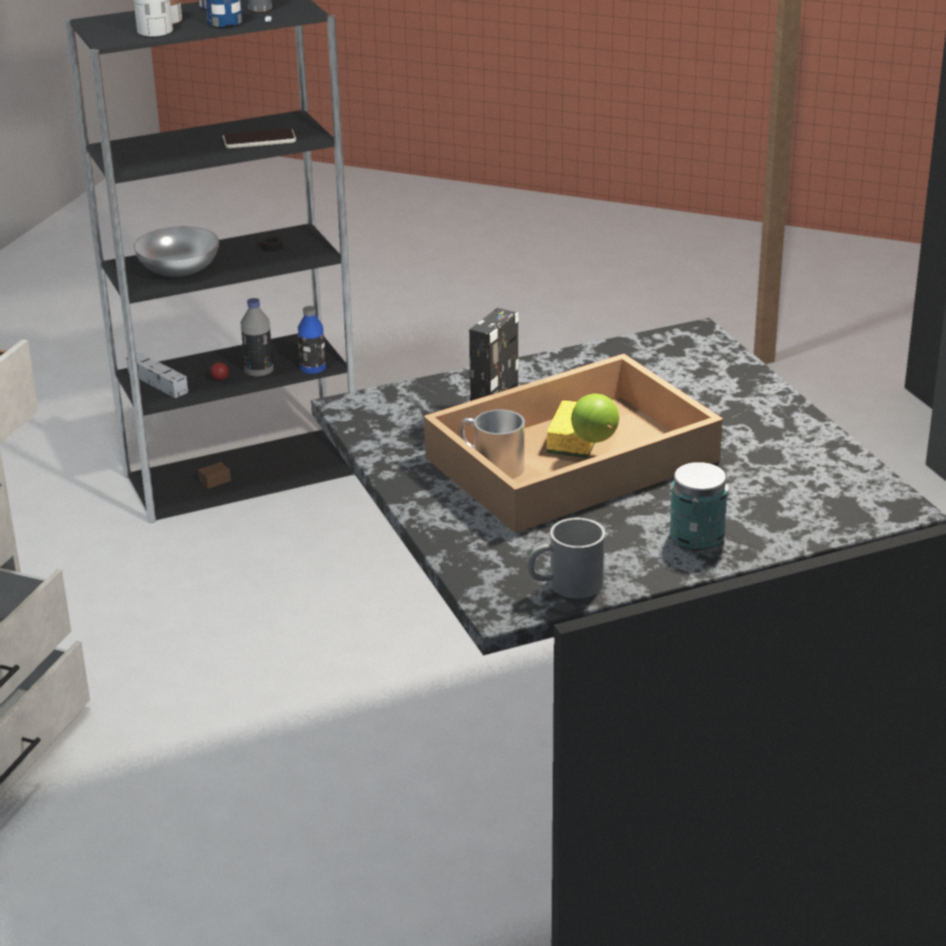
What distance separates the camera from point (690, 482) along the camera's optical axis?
2.67m

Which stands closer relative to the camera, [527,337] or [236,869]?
[236,869]

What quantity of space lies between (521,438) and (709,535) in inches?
13.56

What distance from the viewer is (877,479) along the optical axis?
2.87 meters

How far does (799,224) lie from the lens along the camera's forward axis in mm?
5901

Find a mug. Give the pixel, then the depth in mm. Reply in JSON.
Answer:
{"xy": [573, 558], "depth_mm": 2575}

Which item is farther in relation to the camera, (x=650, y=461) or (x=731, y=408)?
(x=731, y=408)

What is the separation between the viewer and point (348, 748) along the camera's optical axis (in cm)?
373.7

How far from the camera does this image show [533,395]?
9.822 feet

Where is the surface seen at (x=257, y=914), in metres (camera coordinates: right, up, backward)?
(-0.383, -0.786, -3.345)

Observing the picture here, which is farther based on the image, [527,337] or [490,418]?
[527,337]

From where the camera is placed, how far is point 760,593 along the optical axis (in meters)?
2.31

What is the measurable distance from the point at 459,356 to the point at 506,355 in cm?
220.8

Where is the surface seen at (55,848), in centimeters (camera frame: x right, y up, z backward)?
(-77.9, -70.0, -350.1)

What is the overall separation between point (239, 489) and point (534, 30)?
6.906 feet

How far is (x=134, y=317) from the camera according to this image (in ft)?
17.81

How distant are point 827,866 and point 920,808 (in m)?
0.16

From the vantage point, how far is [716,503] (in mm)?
2668
